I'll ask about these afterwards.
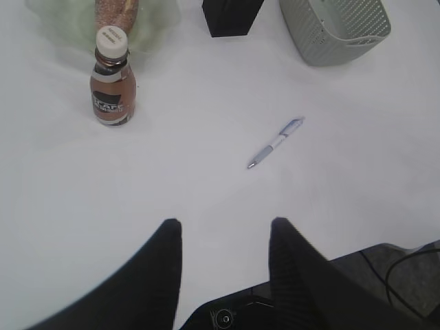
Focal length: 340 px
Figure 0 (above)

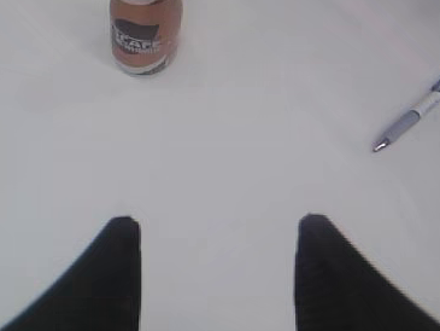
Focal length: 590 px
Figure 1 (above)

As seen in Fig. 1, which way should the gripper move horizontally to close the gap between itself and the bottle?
Left.
